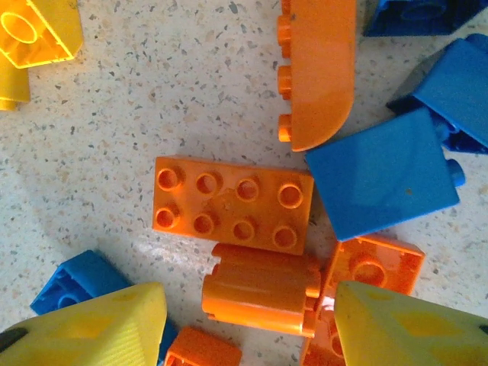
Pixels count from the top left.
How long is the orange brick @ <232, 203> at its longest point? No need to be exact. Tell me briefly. 6 cm, roughly.
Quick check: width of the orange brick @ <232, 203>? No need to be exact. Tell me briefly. Something like 3 cm.
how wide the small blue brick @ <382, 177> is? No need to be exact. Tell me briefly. 4 cm
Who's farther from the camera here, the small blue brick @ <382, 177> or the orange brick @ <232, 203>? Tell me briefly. the orange brick
